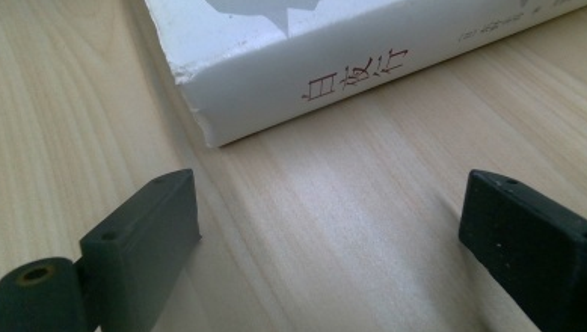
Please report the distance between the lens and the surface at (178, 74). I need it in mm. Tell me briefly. The depth at the surface at (178, 74) is 82 millimeters.
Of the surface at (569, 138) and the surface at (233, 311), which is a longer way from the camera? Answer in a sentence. Comparing the surface at (233, 311) and the surface at (569, 138), the more distant object is the surface at (569, 138).
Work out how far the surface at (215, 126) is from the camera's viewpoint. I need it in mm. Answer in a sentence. From the lens, the surface at (215, 126) is about 100 millimeters away.
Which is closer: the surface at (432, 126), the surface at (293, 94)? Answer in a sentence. Between the surface at (432, 126) and the surface at (293, 94), the one closer to the camera is the surface at (293, 94).
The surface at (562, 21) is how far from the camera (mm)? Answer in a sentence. The range from the camera to the surface at (562, 21) is 147 millimeters.
